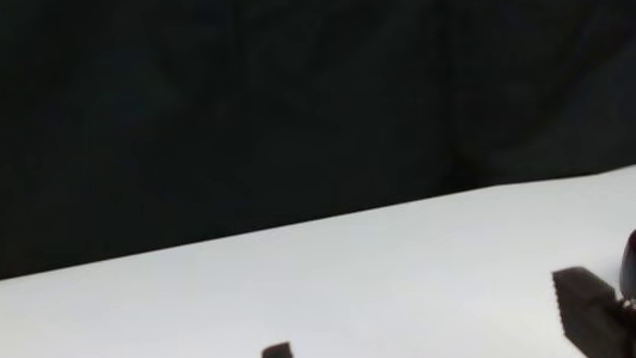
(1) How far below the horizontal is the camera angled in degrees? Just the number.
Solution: 16
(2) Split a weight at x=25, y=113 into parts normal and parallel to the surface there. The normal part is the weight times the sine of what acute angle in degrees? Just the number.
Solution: 5
